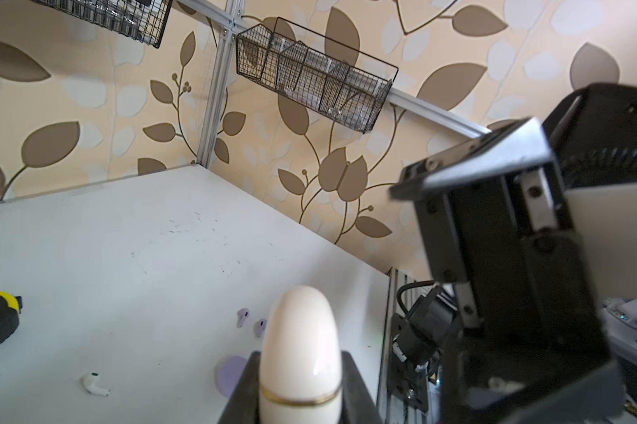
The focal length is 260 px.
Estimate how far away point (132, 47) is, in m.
0.57
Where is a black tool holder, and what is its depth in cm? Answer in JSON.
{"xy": [336, 89], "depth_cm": 65.7}
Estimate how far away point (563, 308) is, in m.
0.12
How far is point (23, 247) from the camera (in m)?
0.40
